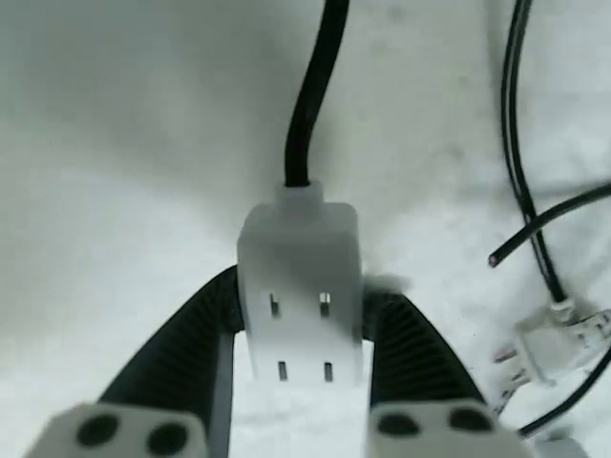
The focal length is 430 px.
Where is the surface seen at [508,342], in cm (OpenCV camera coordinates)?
(10.0, 5.7, 20.9)

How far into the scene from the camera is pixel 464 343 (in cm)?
20.3

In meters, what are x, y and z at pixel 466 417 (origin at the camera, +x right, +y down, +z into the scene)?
(0.029, 0.034, 0.076)

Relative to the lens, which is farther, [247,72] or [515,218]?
[515,218]

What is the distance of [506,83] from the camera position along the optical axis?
5.77 inches

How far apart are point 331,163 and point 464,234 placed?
0.068 metres

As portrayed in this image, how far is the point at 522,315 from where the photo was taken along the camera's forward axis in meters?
0.202

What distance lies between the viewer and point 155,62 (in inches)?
4.68

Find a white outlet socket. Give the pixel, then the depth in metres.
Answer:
(301, 297), 0.109 metres

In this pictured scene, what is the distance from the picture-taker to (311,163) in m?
0.145

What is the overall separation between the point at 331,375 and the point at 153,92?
9.3 cm

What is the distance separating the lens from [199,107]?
12.7cm

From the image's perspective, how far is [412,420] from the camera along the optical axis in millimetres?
75

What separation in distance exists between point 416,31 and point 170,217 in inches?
3.85

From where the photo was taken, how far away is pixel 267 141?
138 millimetres

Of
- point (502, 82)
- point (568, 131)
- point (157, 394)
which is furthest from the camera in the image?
point (568, 131)

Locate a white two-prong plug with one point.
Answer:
(553, 346)

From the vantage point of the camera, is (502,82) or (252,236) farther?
(502,82)

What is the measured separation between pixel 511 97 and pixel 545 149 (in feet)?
0.120
